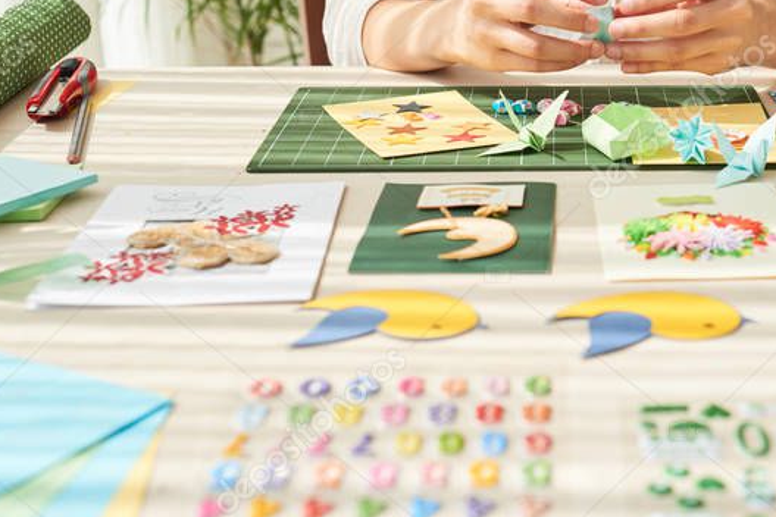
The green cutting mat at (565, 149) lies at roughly 57.1 inches from the camera.
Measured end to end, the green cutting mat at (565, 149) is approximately 14.3 inches.
